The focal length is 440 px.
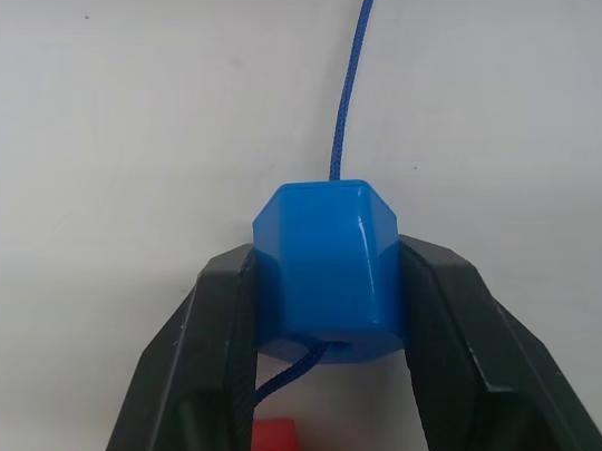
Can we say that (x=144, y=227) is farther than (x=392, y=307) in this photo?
Yes

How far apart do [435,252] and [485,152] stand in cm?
4.2

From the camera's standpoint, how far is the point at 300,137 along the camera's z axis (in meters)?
0.118

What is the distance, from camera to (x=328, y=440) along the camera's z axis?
0.092 m

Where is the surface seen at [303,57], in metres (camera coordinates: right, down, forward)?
(0.001, -0.048, 0.124)

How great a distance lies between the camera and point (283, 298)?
8.2 centimetres

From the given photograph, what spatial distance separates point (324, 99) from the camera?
119mm

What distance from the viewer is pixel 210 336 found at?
0.064 metres

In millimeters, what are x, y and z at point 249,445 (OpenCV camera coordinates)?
(-9, 37, 74)

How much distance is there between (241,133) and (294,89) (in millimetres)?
19

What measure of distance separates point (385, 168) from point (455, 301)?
52mm

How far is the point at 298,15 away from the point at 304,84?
2.4cm

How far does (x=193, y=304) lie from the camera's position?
70 millimetres

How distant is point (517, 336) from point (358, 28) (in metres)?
0.092

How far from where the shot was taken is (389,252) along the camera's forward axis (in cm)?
8.6

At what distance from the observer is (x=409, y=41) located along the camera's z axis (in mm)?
121

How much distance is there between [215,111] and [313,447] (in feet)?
0.293

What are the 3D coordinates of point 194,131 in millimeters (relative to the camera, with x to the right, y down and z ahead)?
(-30, -27, 124)

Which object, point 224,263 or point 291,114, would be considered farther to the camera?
point 291,114

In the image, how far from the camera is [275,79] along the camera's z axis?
0.405ft

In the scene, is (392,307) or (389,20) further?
(389,20)
